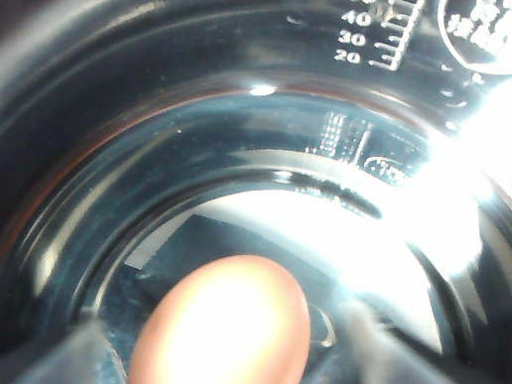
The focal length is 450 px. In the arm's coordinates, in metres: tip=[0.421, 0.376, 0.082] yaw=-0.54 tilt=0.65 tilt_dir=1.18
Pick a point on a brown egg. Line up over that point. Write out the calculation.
Brown egg: pixel (220, 354)
Spot straight below the gripper: (229, 320)
Offset right in the image ~ 0.001 m
Offset up in the image ~ -0.010 m
Image right, in the arm's axes = (cos(yaw), sin(yaw)) = (cos(-0.54), sin(-0.54)) = (0.858, -0.514)
Image up, in the arm's axes = (-sin(yaw), cos(yaw)) = (0.514, 0.858)
Move = offset right * image right + offset up * image up = 0.001 * (0.858, -0.514) + (-0.010) * (0.514, 0.858) = (-0.004, -0.009) m
New position = tip + move = (0.421, 0.376) + (-0.004, -0.009) = (0.417, 0.367) m
Distance to move = sqrt((-0.004)**2 + (-0.009)**2) = 0.010 m
Lined up before the move (within 0.02 m)? 0.010 < 0.02, so yes
